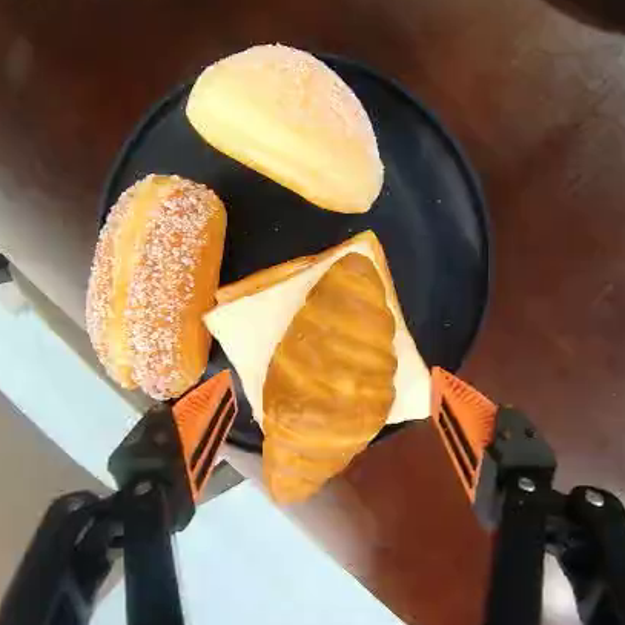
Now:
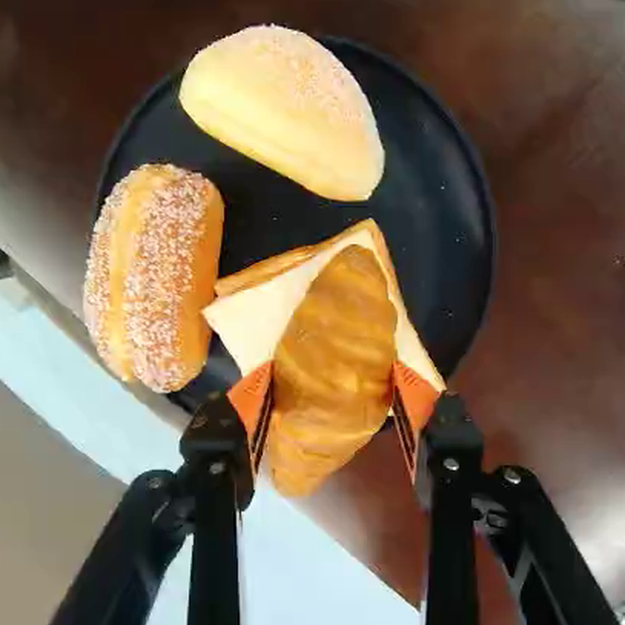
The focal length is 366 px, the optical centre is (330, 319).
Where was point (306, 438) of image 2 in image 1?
[302, 443]
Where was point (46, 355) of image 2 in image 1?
[41, 360]
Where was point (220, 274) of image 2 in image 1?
[221, 282]
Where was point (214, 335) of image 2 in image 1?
[214, 342]
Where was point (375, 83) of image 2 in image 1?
[377, 102]
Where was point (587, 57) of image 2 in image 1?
[582, 85]
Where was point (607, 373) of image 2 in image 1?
[600, 392]
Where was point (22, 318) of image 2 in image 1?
[20, 323]
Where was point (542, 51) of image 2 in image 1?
[539, 78]
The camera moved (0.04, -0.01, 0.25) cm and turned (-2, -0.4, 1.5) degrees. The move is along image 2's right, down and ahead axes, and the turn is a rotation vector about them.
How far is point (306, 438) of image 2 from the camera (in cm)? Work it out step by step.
Match in image 1: (302, 443)
Lens distortion: small
Without the rotation = (302, 443) rotated by (2, 0.4, -1.5) degrees = (308, 430)
Parallax in y = 430 - 438 = -8 px, too small to triangulate
Depth by eye ~ 17.7 cm
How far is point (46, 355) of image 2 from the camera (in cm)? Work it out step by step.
Match in image 1: (41, 360)
Lens distortion: small
Without the rotation = (41, 360) rotated by (2, 0.4, -1.5) degrees = (47, 354)
Parallax in x = 47 - 46 = 1 px, too small to triangulate
Depth by eye ~ 109.6 cm
